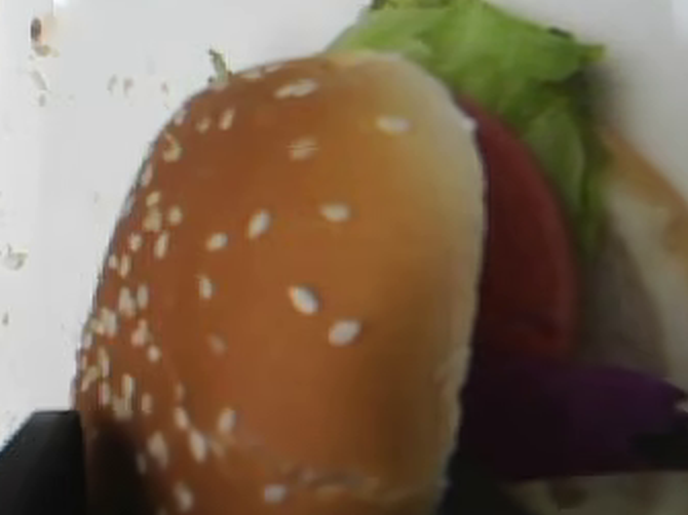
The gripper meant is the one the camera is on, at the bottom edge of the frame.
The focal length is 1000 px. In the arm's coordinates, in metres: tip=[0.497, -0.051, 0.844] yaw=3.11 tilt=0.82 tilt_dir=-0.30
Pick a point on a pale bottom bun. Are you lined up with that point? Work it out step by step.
Pale bottom bun: pixel (674, 349)
Spot straight below the gripper: (236, 492)
Gap right in the image ≈ 0.027 m
Gap up in the image ≈ 0.012 m
Image right, in the arm's axes = (cos(yaw), sin(yaw)) = (cos(3.11), sin(3.11)) = (-1.000, 0.032)
Image up, in the arm's axes = (-sin(yaw), cos(yaw)) = (-0.032, -1.000)
Move = gap right × image right + gap up × image up = 0.027 × (-1.000, 0.032) + 0.012 × (-0.032, -1.000) = (-0.027, -0.011) m
New position = tip + move = (0.497, -0.051) + (-0.027, -0.011) = (0.470, -0.062) m
Distance to move = √((-0.027)² + (-0.011)²) = 0.029 m
Lined up (within 0.02 m)? 0.029 ≥ 0.02, so no
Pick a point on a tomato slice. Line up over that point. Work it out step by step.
Tomato slice: pixel (522, 259)
Spot straight below the gripper: (236, 492)
Gap right in the image ≈ 0.013 m
Gap up in the image ≈ 0.024 m
Image right, in the arm's axes = (cos(yaw), sin(yaw)) = (cos(3.11), sin(3.11)) = (-1.000, 0.032)
Image up, in the arm's axes = (-sin(yaw), cos(yaw)) = (-0.032, -1.000)
Move = gap right × image right + gap up × image up = 0.013 × (-1.000, 0.032) + 0.024 × (-0.032, -1.000) = (-0.014, -0.024) m
New position = tip + move = (0.497, -0.051) + (-0.014, -0.024) = (0.483, -0.075) m
Distance to move = √((-0.014)² + (-0.024)²) = 0.028 m
Lined up before the move (within 0.02 m)? 0.028 ≥ 0.02, so no
